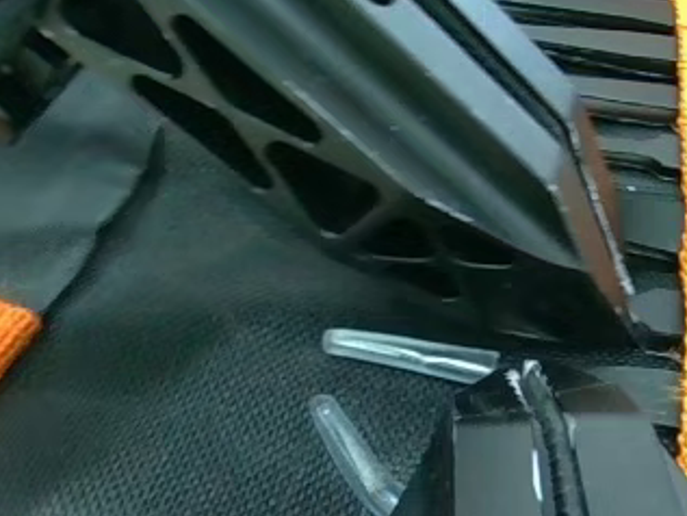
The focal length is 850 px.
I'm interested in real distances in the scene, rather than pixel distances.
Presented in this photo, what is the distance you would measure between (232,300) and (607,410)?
5.7 centimetres

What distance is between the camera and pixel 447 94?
0.085 metres

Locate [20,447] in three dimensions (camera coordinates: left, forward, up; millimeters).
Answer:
(40, 109, -24)

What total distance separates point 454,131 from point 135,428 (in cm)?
5.3

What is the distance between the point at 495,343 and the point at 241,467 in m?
0.034

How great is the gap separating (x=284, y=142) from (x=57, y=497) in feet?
0.163

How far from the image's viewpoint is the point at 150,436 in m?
0.104

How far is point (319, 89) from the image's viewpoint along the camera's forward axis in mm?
88

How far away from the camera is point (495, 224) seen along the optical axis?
0.089m

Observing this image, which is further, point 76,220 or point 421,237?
point 76,220

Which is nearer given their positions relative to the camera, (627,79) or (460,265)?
(460,265)

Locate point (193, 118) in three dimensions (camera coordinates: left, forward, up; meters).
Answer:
(0.017, 0.101, 0.016)

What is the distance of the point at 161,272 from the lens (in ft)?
0.411

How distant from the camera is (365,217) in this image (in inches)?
3.77

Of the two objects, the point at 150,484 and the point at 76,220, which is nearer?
the point at 150,484

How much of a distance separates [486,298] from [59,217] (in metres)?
0.070

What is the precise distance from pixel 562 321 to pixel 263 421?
3.8cm

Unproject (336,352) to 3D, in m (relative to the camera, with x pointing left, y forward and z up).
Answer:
(0.001, 0.112, -0.012)

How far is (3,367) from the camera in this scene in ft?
0.384

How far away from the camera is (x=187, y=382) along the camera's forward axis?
10.9 cm

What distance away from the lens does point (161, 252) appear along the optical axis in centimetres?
12.8
